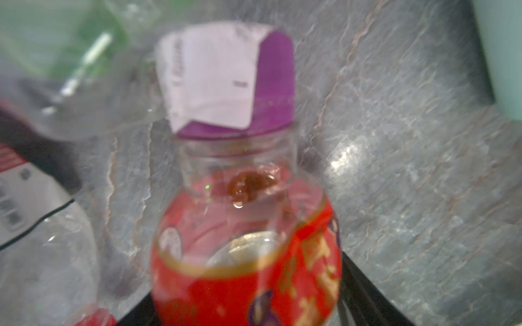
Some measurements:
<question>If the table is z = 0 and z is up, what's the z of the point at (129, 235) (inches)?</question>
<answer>Approximately 0.0 inches</answer>
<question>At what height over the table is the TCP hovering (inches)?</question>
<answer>Approximately 0.7 inches</answer>
